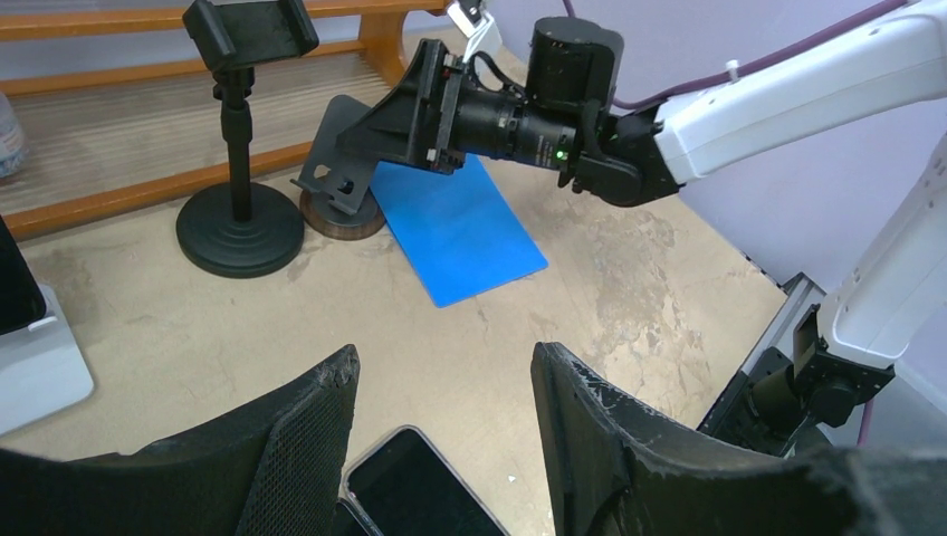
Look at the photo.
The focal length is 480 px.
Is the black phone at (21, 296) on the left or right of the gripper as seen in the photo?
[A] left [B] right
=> A
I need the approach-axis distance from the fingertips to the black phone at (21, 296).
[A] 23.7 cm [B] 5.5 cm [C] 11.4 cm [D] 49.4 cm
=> C
